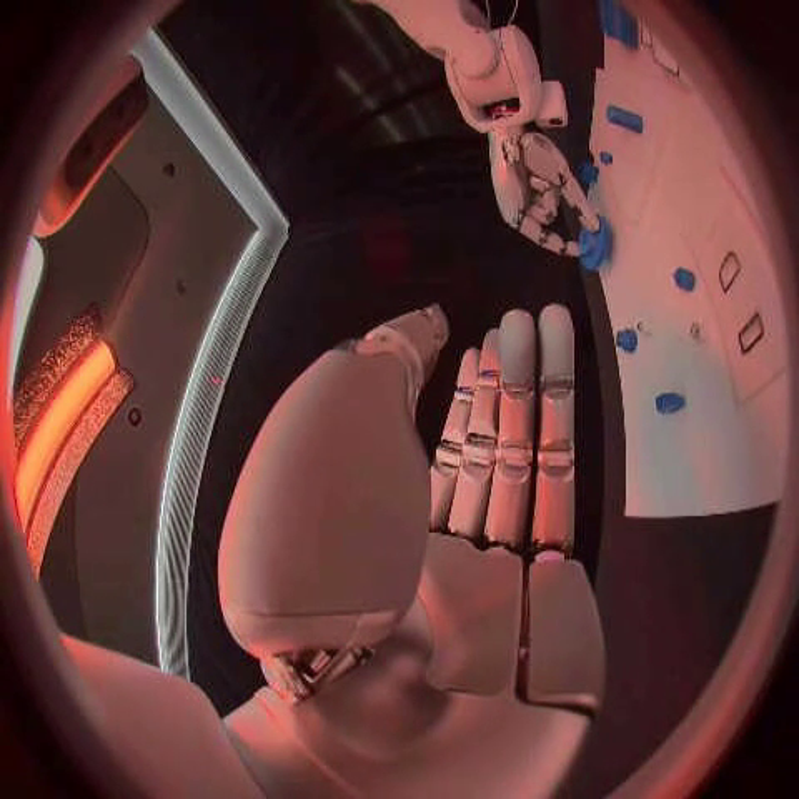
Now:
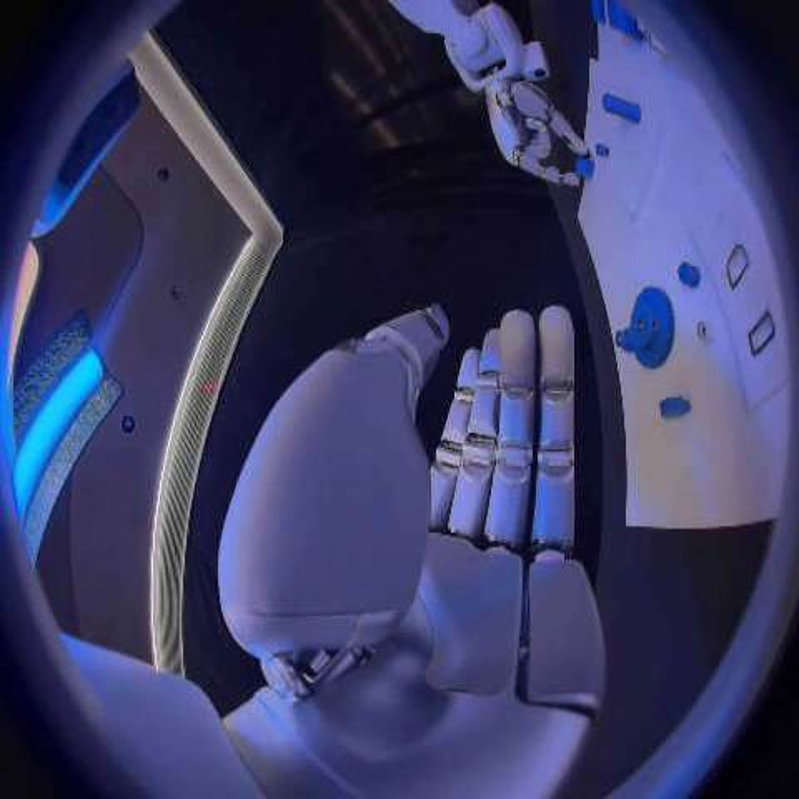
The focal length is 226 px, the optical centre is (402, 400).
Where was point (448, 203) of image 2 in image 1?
[453, 200]
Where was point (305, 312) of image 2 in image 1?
[311, 306]
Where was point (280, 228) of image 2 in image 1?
[285, 223]
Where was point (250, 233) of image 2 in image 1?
[255, 228]
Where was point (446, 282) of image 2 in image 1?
[451, 278]
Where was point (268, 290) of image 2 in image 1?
[274, 285]
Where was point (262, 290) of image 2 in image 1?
[267, 285]
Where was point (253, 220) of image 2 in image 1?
[259, 215]
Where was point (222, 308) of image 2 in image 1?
[227, 303]
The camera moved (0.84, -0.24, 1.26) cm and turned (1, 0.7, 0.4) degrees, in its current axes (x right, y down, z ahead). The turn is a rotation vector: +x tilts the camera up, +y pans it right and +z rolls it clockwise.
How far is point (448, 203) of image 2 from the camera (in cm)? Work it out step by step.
Match in image 1: (453, 200)
Lens distortion: too large to triangulate
Depth: about 86.6 cm
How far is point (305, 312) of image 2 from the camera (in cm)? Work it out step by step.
Match in image 1: (311, 306)
Lens distortion: too large to triangulate
Depth: about 90.5 cm
